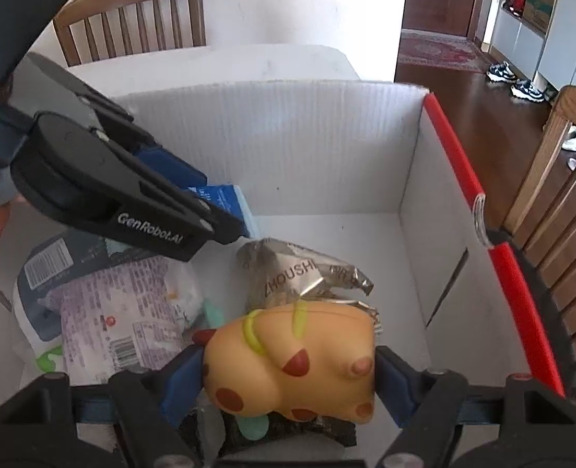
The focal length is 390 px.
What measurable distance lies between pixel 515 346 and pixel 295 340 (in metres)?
0.082

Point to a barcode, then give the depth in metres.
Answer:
(48, 265), 0.196 metres

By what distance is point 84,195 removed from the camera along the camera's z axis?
0.110 meters

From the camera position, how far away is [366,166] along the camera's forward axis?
0.259 metres

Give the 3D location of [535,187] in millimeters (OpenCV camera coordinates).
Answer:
(455, -94, 613)

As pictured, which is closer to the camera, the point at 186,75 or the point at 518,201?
the point at 186,75

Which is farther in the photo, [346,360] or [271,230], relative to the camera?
[271,230]

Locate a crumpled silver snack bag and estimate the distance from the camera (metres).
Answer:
(293, 271), 0.194 metres

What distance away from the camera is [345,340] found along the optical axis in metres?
0.119

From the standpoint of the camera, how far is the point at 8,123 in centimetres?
9.3

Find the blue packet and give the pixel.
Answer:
[220, 195]

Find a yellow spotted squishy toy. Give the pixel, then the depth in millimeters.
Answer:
(298,354), 119 millimeters

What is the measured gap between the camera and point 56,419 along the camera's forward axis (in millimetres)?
65

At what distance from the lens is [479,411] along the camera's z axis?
3.09 inches

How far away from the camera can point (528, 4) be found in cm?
177.7

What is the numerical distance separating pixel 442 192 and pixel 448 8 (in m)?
2.926

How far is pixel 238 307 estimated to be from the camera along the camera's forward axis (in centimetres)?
23.9

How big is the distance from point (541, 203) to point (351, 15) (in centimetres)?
107.2

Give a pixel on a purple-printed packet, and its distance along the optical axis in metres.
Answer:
(116,318), 0.161 metres

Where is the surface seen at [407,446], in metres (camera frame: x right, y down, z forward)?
(0.021, 0.037, 0.058)

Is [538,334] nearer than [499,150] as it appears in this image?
Yes

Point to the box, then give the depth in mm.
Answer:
[298, 140], 245 mm

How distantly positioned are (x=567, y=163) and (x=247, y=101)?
1.928 metres
